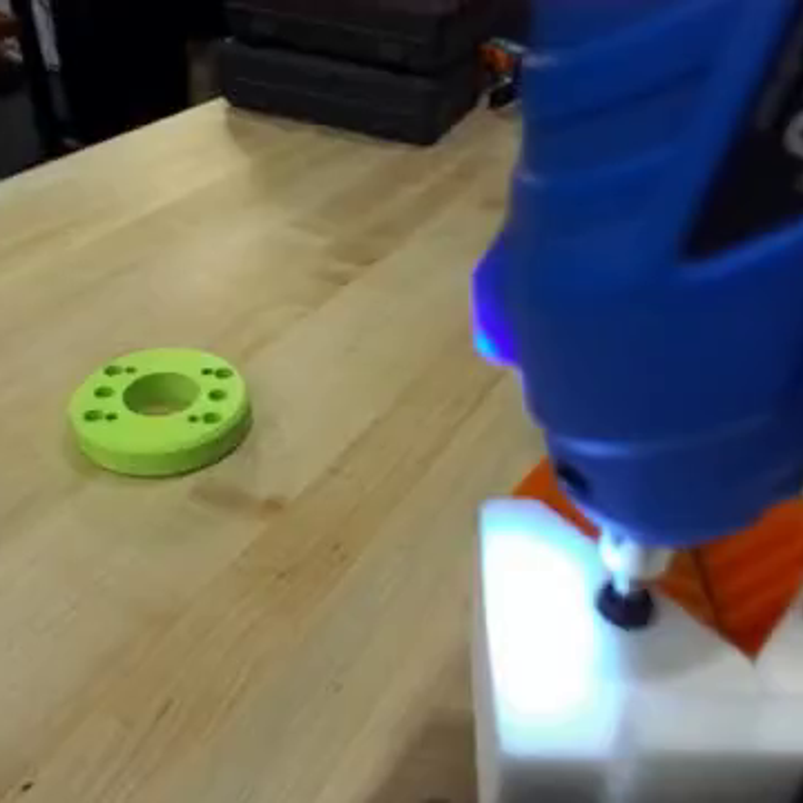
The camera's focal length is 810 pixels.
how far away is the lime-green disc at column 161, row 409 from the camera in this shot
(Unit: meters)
0.441 meters
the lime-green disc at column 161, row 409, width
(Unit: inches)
3.3 inches
